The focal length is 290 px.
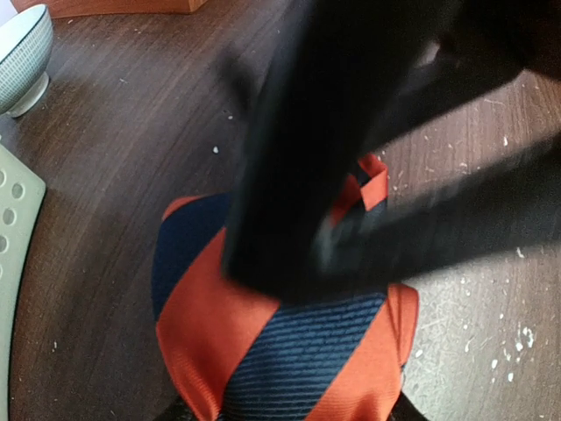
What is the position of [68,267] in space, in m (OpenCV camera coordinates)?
(-0.112, 0.024, 0.120)

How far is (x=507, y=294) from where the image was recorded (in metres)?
0.110

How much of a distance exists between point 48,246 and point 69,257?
0.020 metres

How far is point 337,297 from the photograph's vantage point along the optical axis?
44 mm

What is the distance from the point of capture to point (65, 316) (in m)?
0.111

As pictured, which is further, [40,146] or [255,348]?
[40,146]

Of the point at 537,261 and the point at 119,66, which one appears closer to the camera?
the point at 537,261

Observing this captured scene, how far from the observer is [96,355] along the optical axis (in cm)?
10.5

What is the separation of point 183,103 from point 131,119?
33mm

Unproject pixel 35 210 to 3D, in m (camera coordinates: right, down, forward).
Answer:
(-0.144, -0.005, 0.125)

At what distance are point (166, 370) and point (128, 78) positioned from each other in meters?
0.180

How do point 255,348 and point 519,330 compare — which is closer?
point 255,348

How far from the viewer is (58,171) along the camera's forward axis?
141 mm

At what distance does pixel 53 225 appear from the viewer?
0.128m

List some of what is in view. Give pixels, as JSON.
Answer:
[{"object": "pale blue-green bowl", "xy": [22, 53]}]

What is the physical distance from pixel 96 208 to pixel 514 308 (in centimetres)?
21.4

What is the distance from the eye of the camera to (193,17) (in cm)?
18.8

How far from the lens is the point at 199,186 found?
0.133 m
